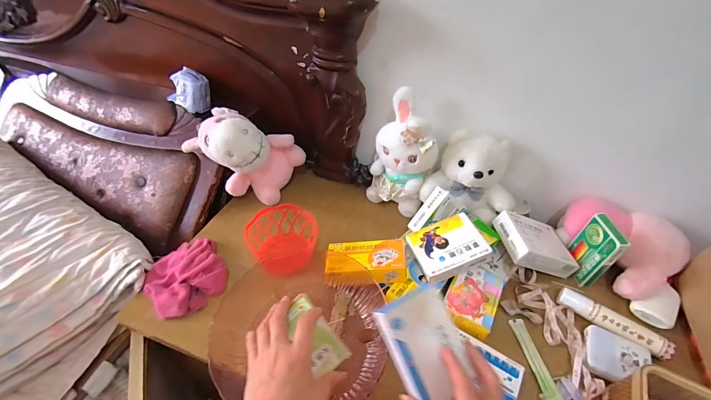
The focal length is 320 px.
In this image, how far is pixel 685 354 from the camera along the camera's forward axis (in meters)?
0.531

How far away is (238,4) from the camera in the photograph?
62.9 centimetres

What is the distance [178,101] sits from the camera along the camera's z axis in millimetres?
733

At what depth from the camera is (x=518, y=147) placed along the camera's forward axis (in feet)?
2.122

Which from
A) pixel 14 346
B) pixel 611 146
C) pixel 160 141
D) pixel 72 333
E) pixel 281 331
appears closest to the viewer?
pixel 281 331

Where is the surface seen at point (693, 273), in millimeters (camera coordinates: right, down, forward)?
(595, 129, 561)

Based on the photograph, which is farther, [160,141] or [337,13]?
[160,141]

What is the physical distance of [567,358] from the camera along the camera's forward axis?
51.1 centimetres

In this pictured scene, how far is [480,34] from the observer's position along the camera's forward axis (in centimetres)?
58.4

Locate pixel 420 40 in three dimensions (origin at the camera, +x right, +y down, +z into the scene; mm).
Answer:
(124, -303, 608)

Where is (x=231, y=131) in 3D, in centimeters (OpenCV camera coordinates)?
(-23.3, -12.8, 59.7)

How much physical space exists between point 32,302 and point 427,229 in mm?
669

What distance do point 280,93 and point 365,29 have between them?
0.818 feet

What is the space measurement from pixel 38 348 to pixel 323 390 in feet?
1.583

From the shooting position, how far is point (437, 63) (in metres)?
0.626

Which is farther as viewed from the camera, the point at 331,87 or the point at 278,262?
the point at 331,87

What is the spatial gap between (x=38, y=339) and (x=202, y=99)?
524mm

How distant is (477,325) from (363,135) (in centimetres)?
48.6

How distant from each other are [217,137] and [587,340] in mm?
729

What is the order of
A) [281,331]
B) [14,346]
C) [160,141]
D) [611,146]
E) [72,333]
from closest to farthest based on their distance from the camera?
[281,331] < [14,346] < [72,333] < [611,146] < [160,141]

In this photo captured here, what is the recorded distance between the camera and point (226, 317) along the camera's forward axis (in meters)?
0.515

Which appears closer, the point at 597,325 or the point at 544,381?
the point at 544,381

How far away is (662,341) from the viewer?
0.503 m
